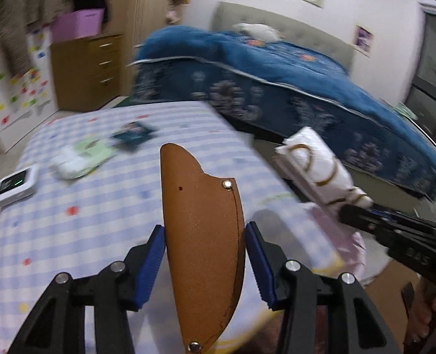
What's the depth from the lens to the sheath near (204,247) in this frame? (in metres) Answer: 0.11
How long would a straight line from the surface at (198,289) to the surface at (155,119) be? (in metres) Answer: 0.36
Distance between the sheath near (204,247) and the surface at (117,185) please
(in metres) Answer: 0.18
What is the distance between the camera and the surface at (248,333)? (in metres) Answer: 0.14
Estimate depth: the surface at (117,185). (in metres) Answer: 0.24
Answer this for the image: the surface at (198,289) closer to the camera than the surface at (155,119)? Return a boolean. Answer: True
